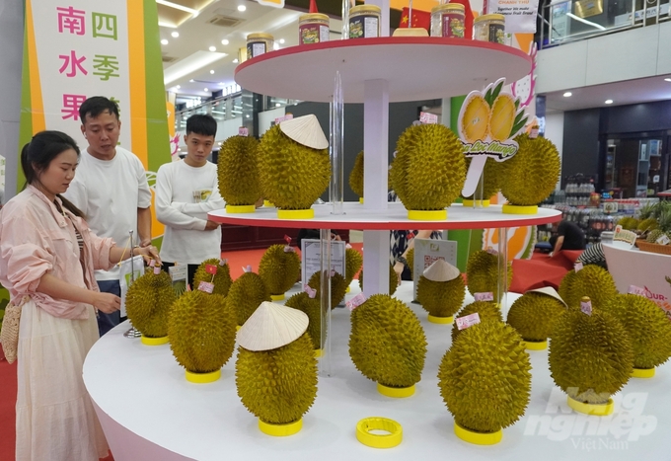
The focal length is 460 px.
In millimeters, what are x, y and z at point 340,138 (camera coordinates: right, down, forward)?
(15, -253, 1265)

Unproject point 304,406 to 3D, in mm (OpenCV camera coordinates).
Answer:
(-68, 384, 1003)

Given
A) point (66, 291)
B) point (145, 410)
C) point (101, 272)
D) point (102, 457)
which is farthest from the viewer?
point (101, 272)

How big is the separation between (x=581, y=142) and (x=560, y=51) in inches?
107

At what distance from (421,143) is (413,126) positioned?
0.27 ft

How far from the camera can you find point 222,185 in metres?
1.50

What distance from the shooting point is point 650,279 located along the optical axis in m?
2.59

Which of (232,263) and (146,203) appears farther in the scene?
(232,263)

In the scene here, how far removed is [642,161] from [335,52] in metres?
10.3

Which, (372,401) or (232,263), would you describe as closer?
(372,401)

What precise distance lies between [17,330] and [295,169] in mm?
1296

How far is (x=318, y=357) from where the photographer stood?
1446 millimetres

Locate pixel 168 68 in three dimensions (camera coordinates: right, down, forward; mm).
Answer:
(-4498, -4352, 12328)

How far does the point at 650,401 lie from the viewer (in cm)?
115

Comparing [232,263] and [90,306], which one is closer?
[90,306]

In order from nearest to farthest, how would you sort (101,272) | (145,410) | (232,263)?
(145,410), (101,272), (232,263)

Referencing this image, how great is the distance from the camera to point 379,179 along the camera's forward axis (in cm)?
145

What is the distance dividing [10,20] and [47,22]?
51 cm

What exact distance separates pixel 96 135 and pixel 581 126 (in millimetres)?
10105

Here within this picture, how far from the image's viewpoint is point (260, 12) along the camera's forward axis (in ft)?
25.9

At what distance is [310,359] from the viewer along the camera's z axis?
104 centimetres

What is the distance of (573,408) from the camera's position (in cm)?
111

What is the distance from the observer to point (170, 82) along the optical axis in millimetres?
13891
